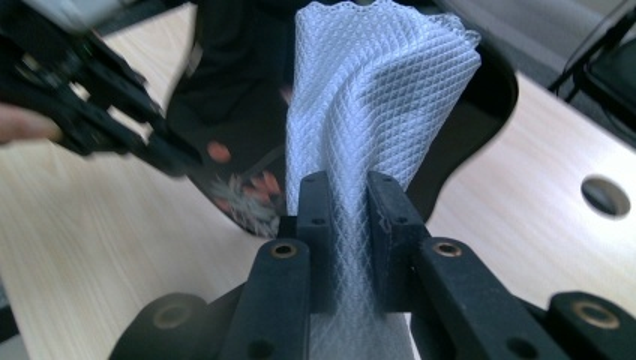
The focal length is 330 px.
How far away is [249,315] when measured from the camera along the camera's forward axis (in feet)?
0.169

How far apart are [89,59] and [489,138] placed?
0.244m

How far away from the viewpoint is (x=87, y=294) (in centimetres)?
28.1

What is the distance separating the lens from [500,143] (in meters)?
0.381

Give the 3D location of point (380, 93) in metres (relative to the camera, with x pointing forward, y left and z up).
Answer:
(0.095, -0.018, 0.025)

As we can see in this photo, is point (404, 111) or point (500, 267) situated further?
point (500, 267)

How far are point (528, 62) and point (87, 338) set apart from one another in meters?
1.855

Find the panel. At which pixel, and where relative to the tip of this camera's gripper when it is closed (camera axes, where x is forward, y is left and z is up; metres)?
(240, 90), offset (0.072, 0.052, 0.057)

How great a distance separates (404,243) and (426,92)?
5.0 cm

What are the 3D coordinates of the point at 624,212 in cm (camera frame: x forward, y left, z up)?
(34.7, -32.9, -3.5)

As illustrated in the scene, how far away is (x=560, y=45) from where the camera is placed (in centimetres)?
145.4

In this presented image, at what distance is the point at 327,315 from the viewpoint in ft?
0.269

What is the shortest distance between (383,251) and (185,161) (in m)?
0.188

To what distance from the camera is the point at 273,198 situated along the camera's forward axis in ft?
0.839

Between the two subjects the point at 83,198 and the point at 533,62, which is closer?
the point at 83,198

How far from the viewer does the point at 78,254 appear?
297mm

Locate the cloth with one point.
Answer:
(375, 96)

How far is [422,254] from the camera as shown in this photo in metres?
0.067

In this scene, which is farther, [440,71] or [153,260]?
[153,260]
